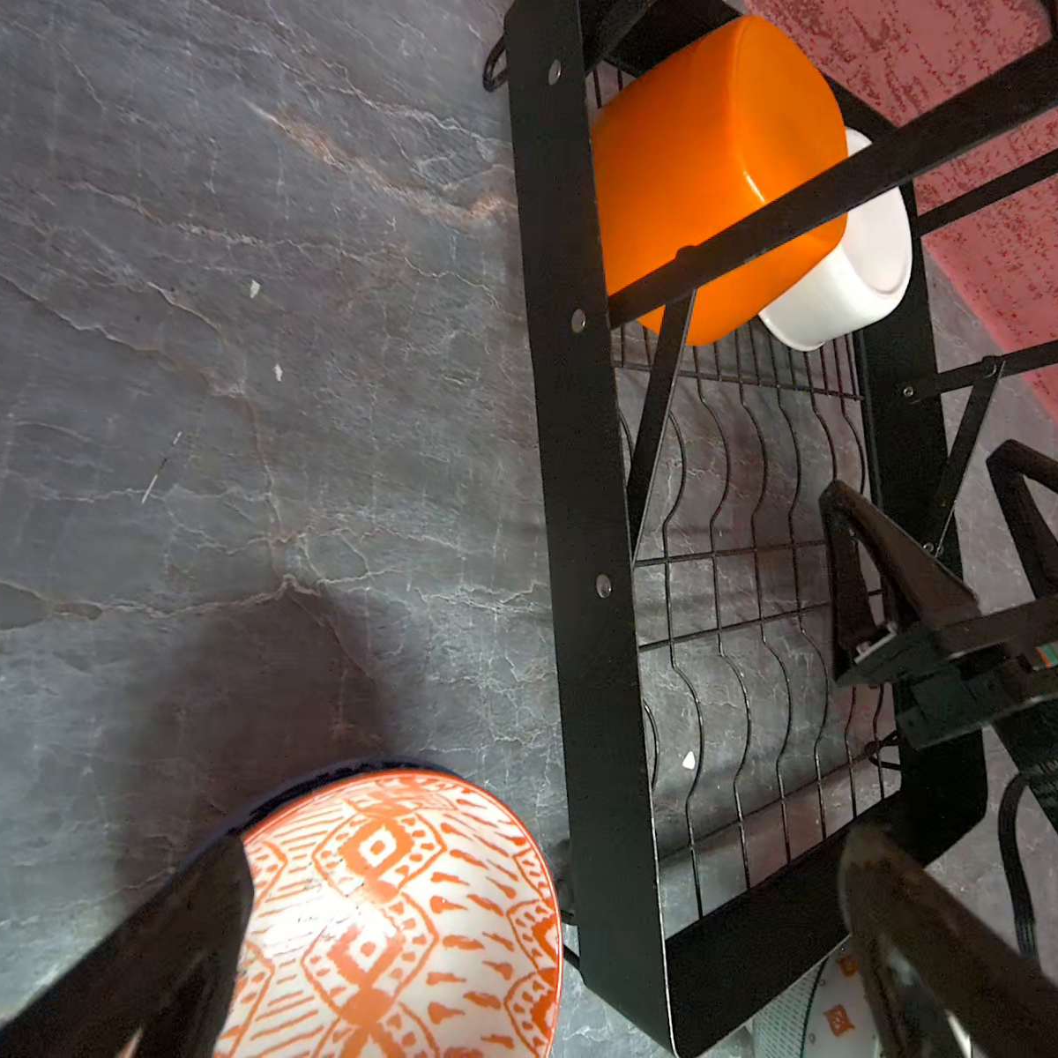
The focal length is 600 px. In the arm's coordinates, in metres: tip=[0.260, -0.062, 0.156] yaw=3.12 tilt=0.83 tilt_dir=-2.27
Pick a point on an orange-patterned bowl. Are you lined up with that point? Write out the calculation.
Orange-patterned bowl: at (403, 949)
Spot straight below the gripper: (377, 771)
Error right in the image ≈ 0.027 m
Error up in the image ≈ -0.064 m
Image right, in the arm's axes = (cos(yaw), sin(yaw)) = (cos(3.12), sin(3.12)) = (-1.000, 0.022)
Image up, in the arm's axes = (-sin(yaw), cos(yaw)) = (-0.022, -1.000)
Move = error right × image right + error up × image up = 0.027 × (-1.000, 0.022) + (-0.064) × (-0.022, -1.000) = (-0.026, 0.065) m
Goal = tip + move = (0.260, -0.062) + (-0.026, 0.065) = (0.234, 0.003) m
Distance to move = √((-0.026)² + 0.065²) = 0.070 m
Lined up (within 0.02 m)? 0.070 ≥ 0.02, so no
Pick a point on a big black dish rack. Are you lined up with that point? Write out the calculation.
Big black dish rack: at (726, 765)
Spot straight below the gripper: (377, 771)
Error right in the image ≈ 0.226 m
Error up in the image ≈ -0.040 m
Image right, in the arm's axes = (cos(yaw), sin(yaw)) = (cos(3.12), sin(3.12)) = (-1.000, 0.022)
Image up, in the arm's axes = (-sin(yaw), cos(yaw)) = (-0.022, -1.000)
Move = error right × image right + error up × image up = 0.226 × (-1.000, 0.022) + (-0.040) × (-0.022, -1.000) = (-0.225, 0.045) m
Goal = tip + move = (0.260, -0.062) + (-0.225, 0.045) = (0.035, -0.017) m
Distance to move = √((-0.225)² + 0.045²) = 0.229 m
Lined up (within 0.02 m)? 0.229 ≥ 0.02, so no
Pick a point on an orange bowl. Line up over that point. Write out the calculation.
Orange bowl: at (726, 126)
Spot straight below the gripper: (377, 771)
Error right in the image ≈ 0.115 m
Error up in the image ≈ 0.207 m
Image right, in the arm's axes = (cos(yaw), sin(yaw)) = (cos(3.12), sin(3.12)) = (-1.000, 0.022)
Image up, in the arm's axes = (-sin(yaw), cos(yaw)) = (-0.022, -1.000)
Move = error right × image right + error up × image up = 0.115 × (-1.000, 0.022) + 0.207 × (-0.022, -1.000) = (-0.120, -0.204) m
Goal = tip + move = (0.260, -0.062) + (-0.120, -0.204) = (0.140, -0.266) m
Distance to move = √((-0.120)² + (-0.204)²) = 0.237 m
Lined up to begin with (within 0.02 m)? 0.237 ≥ 0.02, so no
